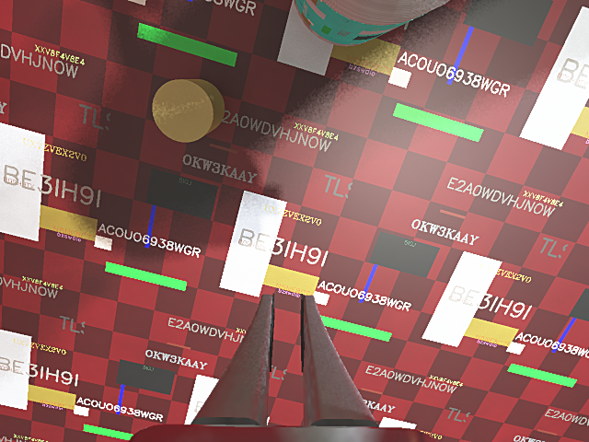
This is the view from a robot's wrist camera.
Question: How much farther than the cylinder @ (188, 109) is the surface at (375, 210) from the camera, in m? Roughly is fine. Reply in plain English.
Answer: It's 0.06 meters deeper.

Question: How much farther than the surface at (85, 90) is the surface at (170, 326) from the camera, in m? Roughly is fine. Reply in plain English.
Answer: It's 0.06 meters deeper.

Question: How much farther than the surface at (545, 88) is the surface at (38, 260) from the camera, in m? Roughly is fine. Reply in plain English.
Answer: It's 0.04 meters deeper.

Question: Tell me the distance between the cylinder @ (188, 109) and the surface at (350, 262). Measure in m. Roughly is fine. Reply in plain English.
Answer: Roughly 0.16 meters.

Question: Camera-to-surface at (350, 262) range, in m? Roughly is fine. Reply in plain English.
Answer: Its depth is about 0.30 meters.

